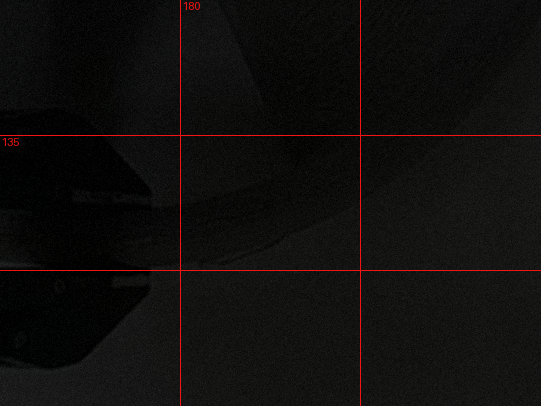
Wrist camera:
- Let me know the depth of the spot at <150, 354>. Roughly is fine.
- Around 20 centimetres.
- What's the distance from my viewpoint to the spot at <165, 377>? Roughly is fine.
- Maybe 19 centimetres.
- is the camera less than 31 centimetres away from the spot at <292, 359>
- Yes
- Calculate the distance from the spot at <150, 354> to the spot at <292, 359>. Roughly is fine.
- 5 centimetres or so.
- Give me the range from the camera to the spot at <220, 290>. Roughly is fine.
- Somewhere near 20 centimetres.
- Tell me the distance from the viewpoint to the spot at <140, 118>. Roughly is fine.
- Estimated at 20 centimetres.
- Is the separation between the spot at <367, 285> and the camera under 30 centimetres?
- Yes
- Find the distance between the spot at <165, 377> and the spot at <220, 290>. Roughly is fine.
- I get 4 centimetres.
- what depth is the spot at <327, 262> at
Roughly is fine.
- That's 19 centimetres.
